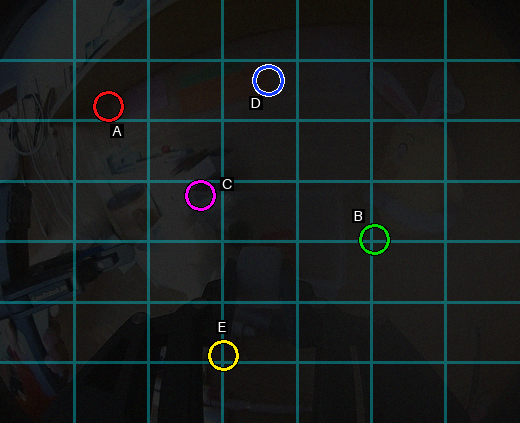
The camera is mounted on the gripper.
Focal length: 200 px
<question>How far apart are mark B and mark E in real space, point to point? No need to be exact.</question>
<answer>26 cm</answer>
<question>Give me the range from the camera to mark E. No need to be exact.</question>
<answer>18 cm</answer>
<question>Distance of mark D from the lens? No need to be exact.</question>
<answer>31 cm</answer>
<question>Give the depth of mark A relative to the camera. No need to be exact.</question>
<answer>40 cm</answer>
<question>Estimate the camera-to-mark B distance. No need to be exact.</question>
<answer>27 cm</answer>
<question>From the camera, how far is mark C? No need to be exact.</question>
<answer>35 cm</answer>
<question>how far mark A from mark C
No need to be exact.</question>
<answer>44 cm</answer>
